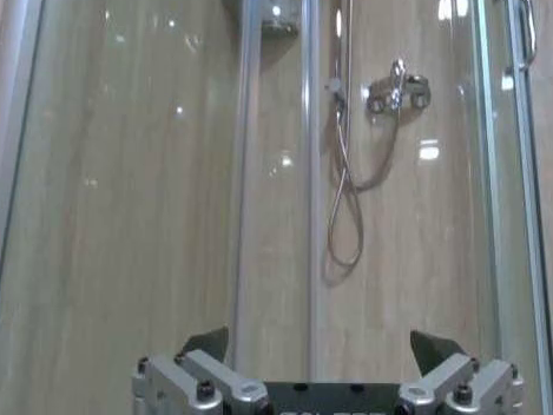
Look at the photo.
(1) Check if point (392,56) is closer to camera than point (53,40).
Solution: no
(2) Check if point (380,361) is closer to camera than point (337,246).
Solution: yes
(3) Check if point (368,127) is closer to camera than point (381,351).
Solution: no
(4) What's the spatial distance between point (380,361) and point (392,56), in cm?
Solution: I get 60.1 cm.
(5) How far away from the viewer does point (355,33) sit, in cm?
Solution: It's about 101.1 cm away.
